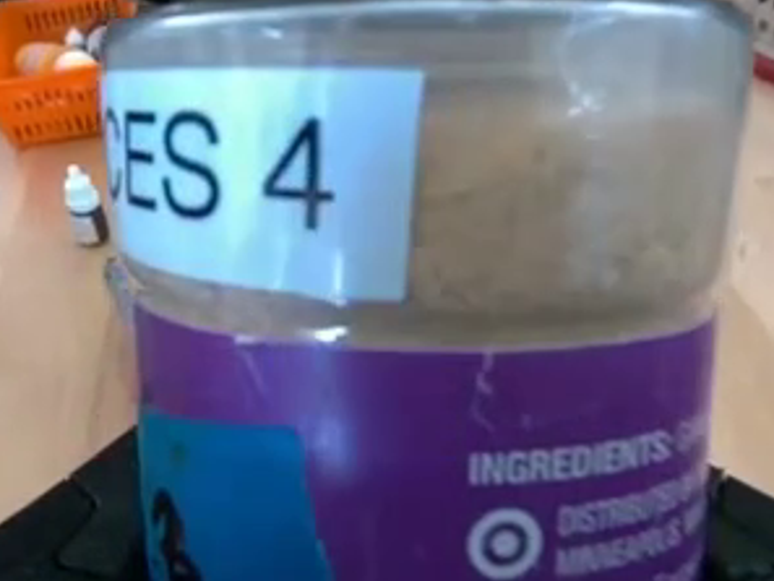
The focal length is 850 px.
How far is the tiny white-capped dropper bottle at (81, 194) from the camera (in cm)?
49.3
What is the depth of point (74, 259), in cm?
48.3
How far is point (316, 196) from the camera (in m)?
0.049
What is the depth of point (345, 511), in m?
0.051
